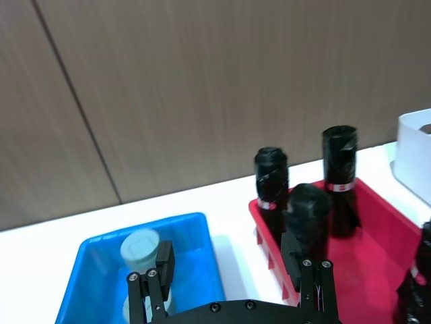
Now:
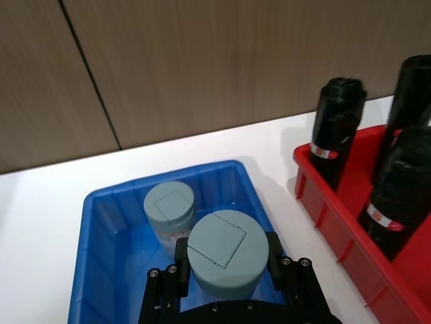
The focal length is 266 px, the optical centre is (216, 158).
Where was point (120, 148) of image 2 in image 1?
[120, 202]
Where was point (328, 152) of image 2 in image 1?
[268, 204]
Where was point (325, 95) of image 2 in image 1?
[258, 161]
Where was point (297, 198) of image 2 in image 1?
[259, 243]
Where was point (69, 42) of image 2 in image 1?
[81, 124]
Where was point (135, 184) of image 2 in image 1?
[120, 232]
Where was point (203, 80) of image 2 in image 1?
[185, 146]
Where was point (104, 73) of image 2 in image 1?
[107, 145]
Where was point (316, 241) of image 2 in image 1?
[269, 281]
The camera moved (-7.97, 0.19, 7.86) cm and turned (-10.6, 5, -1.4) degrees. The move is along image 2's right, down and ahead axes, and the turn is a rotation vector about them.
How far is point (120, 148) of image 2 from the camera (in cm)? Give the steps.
Match in image 1: (120, 202)
Lens distortion: small
Without the rotation = (120, 202) rotated by (10.6, -5, 1.4) degrees = (94, 150)
Parallax in x = 94 - 120 = -26 px
Pixels from centre = 94 - 216 = -122 px
Depth = (focal length · move right - pixels from centre · move ahead) / parallax = (266 · (-7.97) - (-122) · 7.86) / (-26) = (-2120.02 - (-958.92)) / (-26) = -1161.1 / (-26) = 44.7 cm
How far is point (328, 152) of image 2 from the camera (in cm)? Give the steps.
Match in image 1: (268, 204)
Lens distortion: small
Without the rotation = (268, 204) rotated by (10.6, -5, 1.4) degrees = (243, 155)
Parallax in x = 243 - 328 = -85 px
Pixels from centre = 243 - 216 = 27 px
Depth = (focal length · move right - pixels from centre · move ahead) / parallax = (266 · (-7.97) - 27 · 7.86) / (-85) = (-2120.02 - 212.22) / (-85) = -2332.24 / (-85) = 27.4 cm
